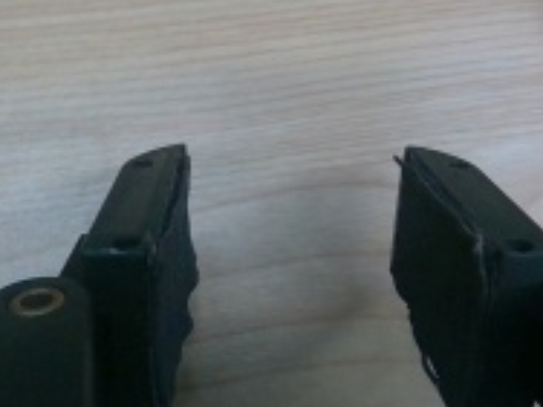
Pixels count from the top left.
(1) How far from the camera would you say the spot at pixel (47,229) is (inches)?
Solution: 4.5 inches
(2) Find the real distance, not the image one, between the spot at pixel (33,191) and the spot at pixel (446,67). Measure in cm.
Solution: 9.0 centimetres
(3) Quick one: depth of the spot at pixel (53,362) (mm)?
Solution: 61 millimetres
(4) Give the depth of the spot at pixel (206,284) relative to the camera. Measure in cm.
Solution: 11.5 centimetres
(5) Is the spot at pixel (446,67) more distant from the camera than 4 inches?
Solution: yes
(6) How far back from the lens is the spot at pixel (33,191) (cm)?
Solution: 11.7 centimetres
